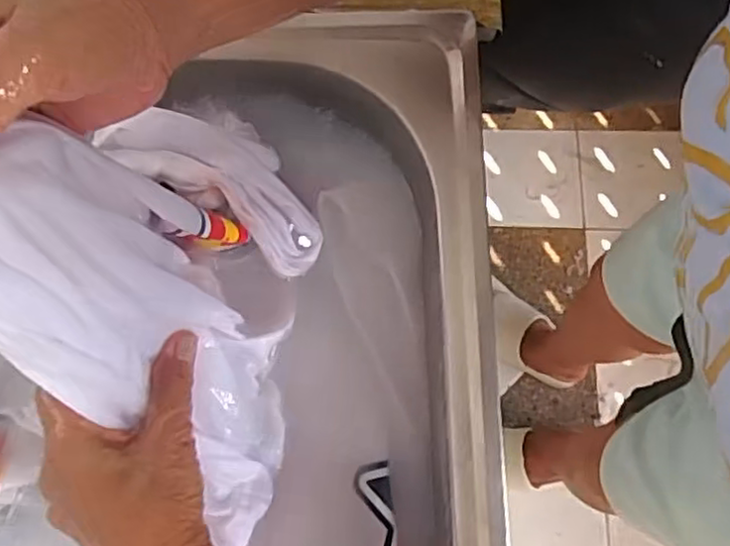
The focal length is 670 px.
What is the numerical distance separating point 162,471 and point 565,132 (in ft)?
3.753

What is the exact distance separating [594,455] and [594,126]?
688 millimetres

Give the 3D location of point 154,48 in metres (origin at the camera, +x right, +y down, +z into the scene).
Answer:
(-0.082, -0.088, 0.253)

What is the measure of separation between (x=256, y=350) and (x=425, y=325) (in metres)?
0.104

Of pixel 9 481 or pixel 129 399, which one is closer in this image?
pixel 129 399

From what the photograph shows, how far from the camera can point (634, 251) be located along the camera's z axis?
24.47 inches

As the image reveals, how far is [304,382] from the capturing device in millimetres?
415

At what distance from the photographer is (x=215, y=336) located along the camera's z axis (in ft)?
1.236

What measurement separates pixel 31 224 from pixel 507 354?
1.002m

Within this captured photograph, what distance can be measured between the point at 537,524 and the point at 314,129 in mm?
893

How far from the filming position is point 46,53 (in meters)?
0.218

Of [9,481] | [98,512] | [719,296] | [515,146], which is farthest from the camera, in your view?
[515,146]

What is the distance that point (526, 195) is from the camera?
1257mm

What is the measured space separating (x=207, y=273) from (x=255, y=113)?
0.119 metres

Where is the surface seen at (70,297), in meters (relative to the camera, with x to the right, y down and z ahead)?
(-0.121, 0.010, 0.271)

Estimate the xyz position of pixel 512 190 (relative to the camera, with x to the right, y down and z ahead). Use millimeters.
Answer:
(273, -154, 1258)

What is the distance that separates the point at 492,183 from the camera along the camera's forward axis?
4.112 feet

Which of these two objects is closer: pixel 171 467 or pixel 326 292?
pixel 171 467

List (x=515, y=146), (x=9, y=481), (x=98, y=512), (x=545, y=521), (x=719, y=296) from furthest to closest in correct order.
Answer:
(x=515, y=146) > (x=545, y=521) > (x=9, y=481) > (x=98, y=512) > (x=719, y=296)

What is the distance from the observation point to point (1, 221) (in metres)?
0.232

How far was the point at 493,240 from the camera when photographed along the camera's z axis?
4.036 ft

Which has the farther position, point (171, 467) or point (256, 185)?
point (256, 185)

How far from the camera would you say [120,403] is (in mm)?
322
